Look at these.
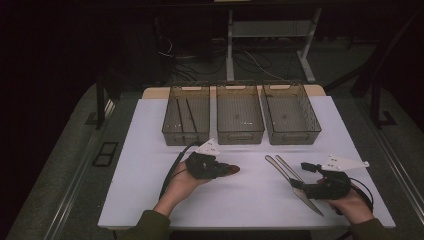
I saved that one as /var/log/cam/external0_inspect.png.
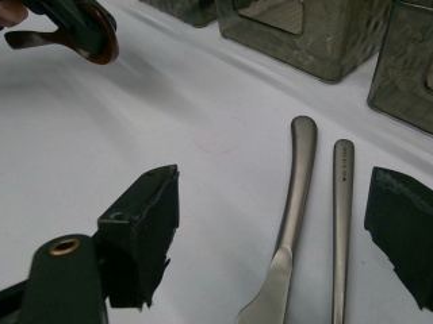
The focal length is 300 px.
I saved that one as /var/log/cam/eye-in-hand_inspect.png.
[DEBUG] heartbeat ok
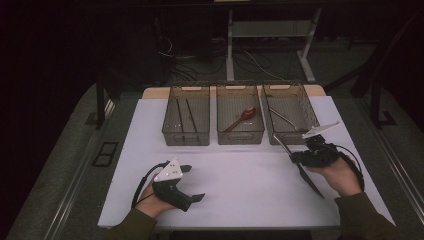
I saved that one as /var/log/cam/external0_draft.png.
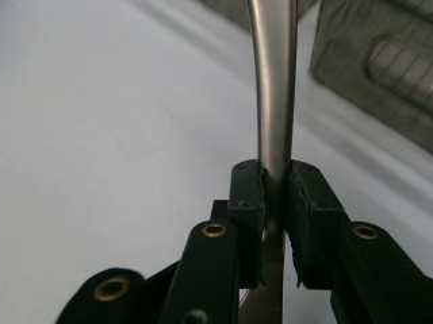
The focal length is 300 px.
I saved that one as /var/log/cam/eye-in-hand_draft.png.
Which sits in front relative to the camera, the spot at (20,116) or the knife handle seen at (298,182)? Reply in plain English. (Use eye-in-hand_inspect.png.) The knife handle seen at (298,182), it seems.
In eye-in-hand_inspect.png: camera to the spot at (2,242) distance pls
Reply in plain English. Around 0.189 metres.
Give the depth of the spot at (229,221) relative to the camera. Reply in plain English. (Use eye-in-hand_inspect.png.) That's 0.169 metres.
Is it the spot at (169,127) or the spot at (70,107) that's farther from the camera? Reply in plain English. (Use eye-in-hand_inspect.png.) I think the spot at (70,107).
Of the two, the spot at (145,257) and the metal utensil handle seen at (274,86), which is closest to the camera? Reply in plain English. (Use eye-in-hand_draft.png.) The metal utensil handle seen at (274,86) is closer.
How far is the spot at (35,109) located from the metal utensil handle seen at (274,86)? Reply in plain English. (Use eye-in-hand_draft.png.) About 0.198 metres apart.
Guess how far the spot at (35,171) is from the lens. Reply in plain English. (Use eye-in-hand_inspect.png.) I'd estimate 0.225 metres.
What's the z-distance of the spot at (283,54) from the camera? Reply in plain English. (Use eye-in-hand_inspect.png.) Roughly 0.258 metres from the viewpoint.
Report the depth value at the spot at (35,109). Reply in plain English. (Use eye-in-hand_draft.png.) 0.216 metres.
